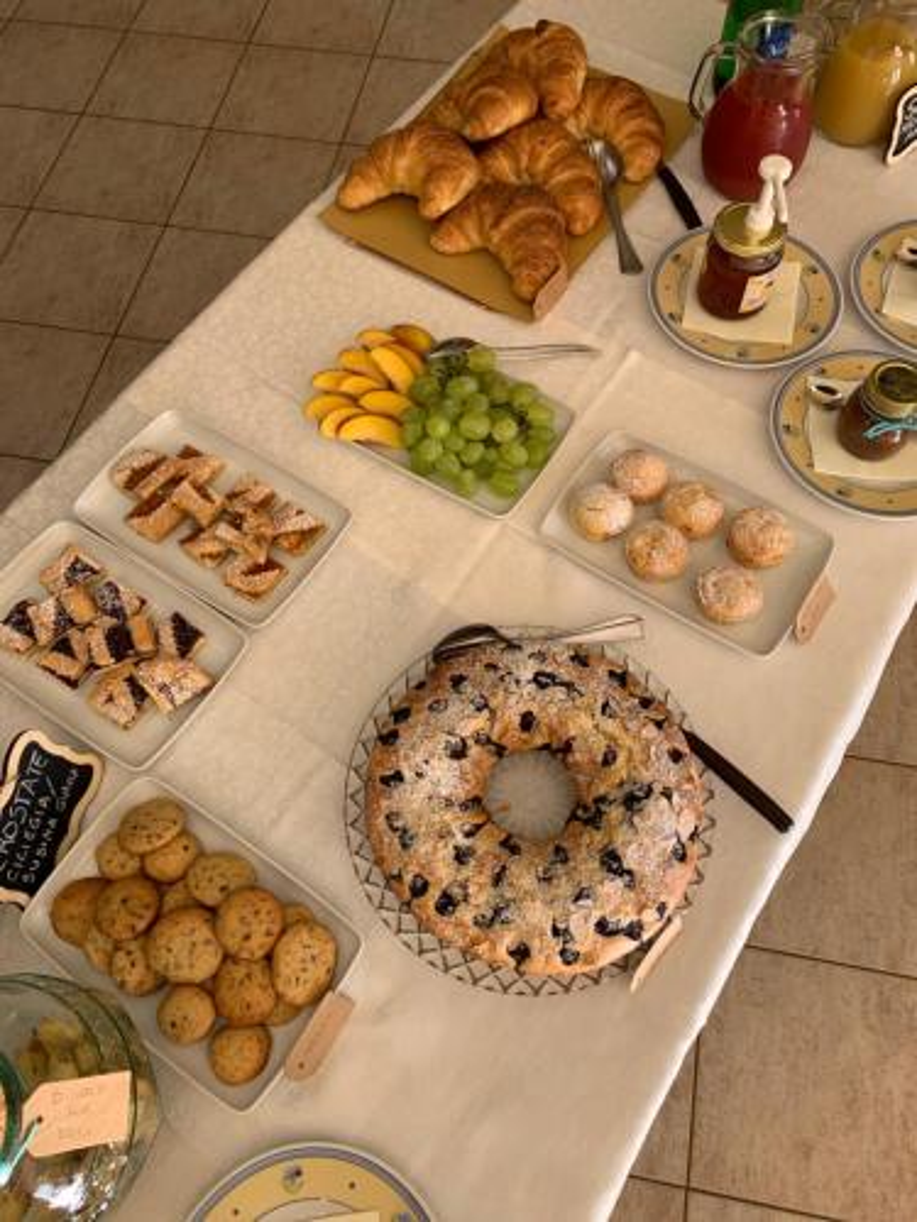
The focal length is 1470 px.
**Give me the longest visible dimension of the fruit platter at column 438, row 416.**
23.4cm

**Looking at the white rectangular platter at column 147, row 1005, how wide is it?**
16.5cm

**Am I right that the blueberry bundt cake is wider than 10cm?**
yes

